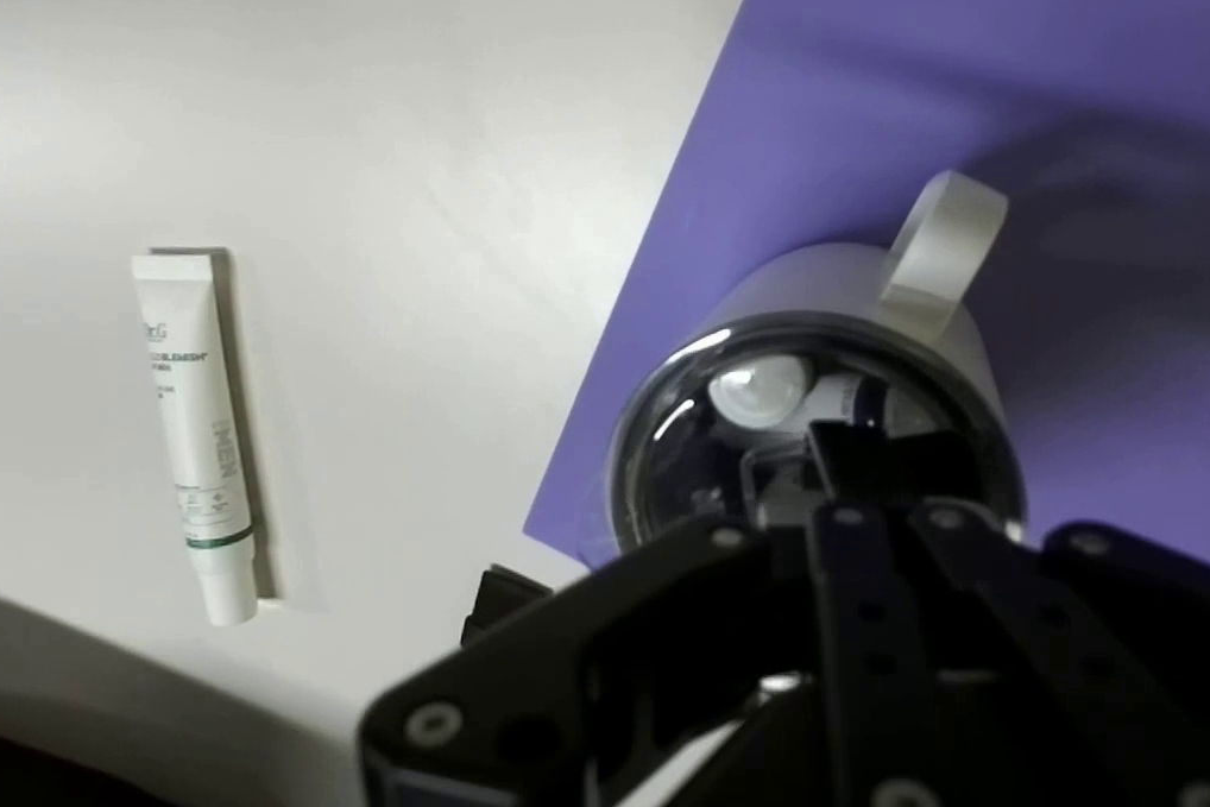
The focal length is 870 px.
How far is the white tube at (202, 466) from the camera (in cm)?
33.4
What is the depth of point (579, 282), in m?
0.283
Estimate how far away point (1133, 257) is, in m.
0.240
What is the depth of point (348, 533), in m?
0.337
